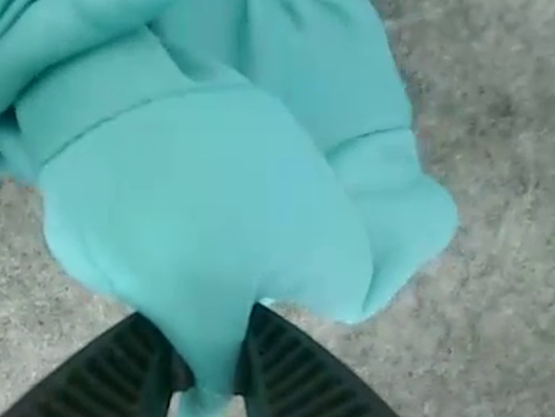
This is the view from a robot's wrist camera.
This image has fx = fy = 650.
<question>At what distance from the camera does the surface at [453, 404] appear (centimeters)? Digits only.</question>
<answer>25.2</answer>
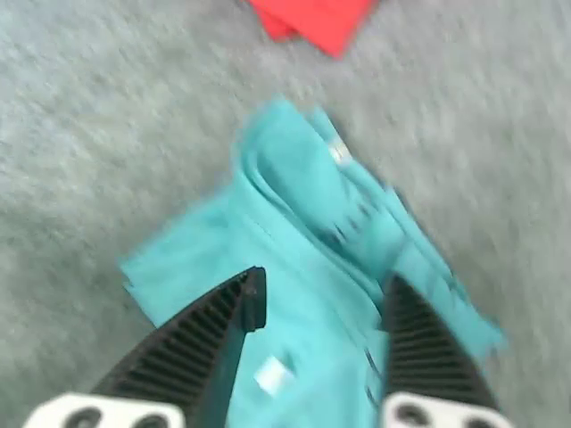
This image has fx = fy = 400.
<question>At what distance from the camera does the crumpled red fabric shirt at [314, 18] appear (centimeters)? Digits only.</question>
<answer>20.3</answer>
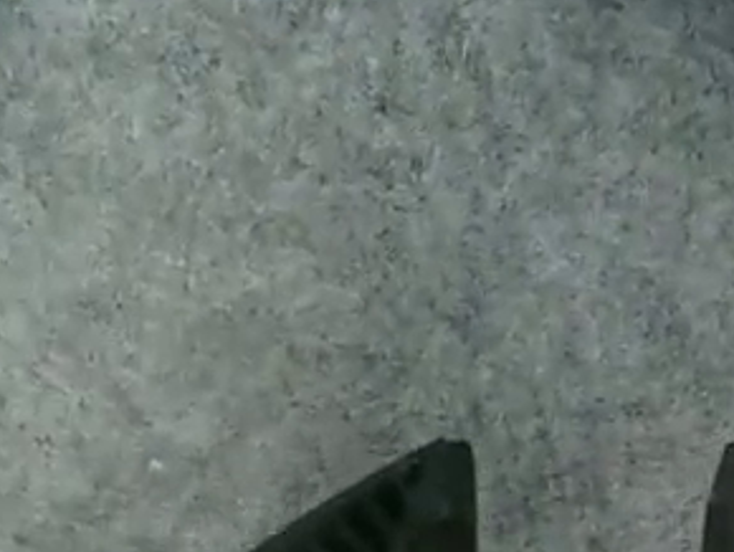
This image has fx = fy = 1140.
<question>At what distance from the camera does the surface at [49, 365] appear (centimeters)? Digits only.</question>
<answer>24.2</answer>
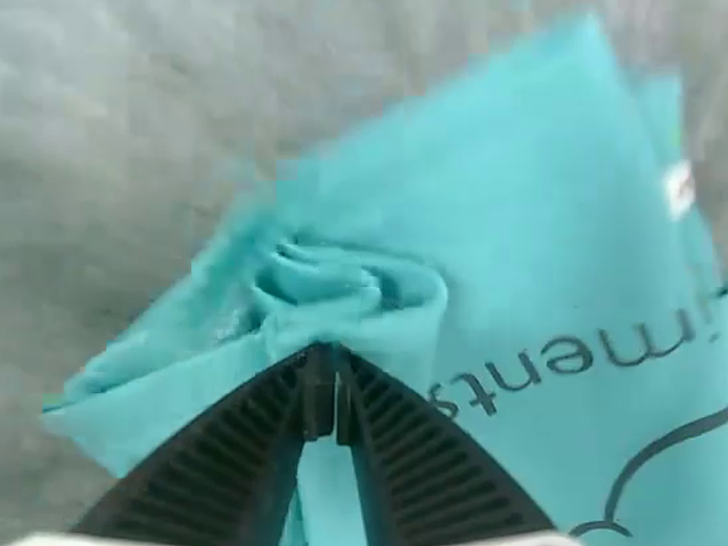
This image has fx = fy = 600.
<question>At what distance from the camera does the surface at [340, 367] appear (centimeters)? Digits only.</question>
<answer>12.8</answer>
